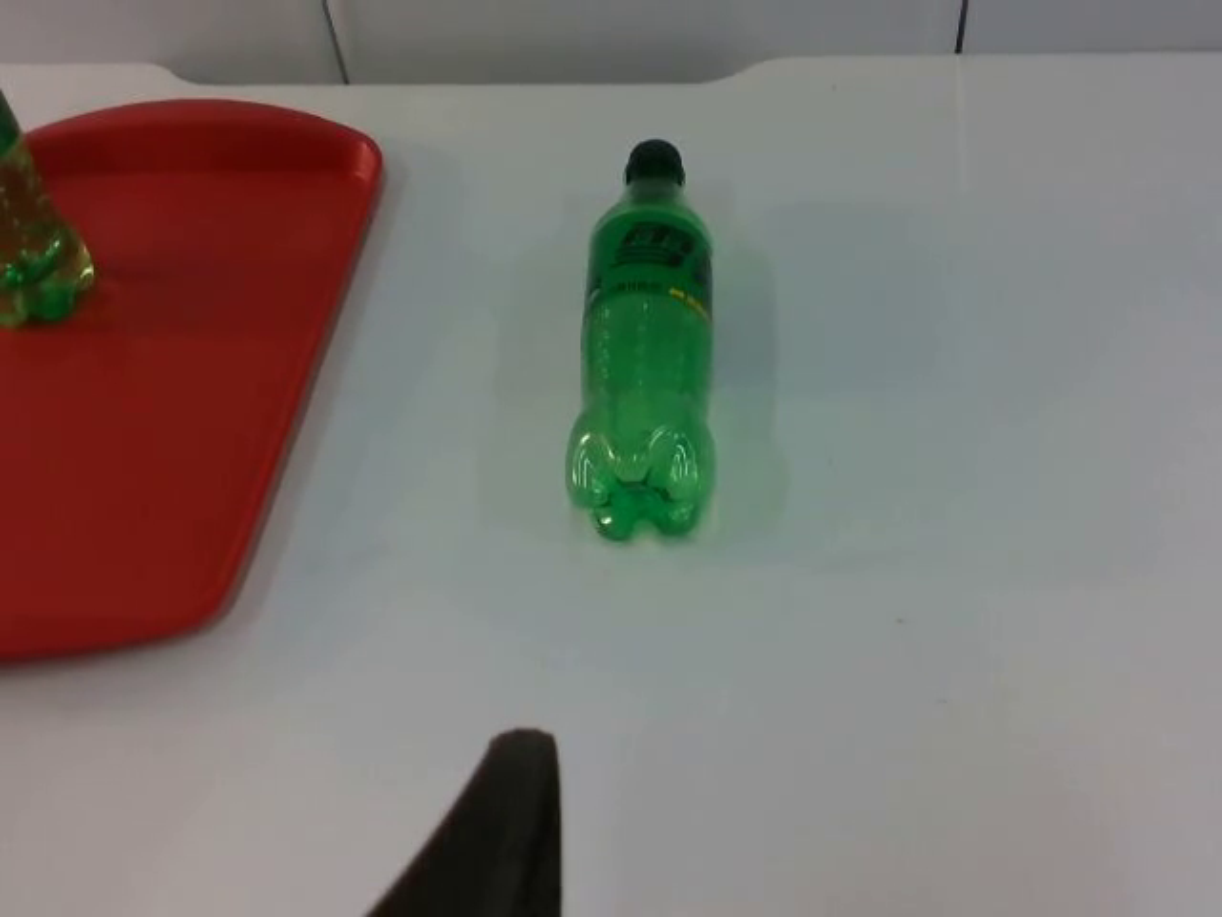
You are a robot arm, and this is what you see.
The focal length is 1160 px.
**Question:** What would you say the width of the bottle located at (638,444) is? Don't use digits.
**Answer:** fifty-six millimetres

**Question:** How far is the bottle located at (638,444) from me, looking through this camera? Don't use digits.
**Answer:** four hundred fifty-nine millimetres

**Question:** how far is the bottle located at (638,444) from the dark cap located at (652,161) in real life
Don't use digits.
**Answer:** two hundred two millimetres

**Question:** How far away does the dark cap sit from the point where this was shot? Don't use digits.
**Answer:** five hundred ninety-four millimetres

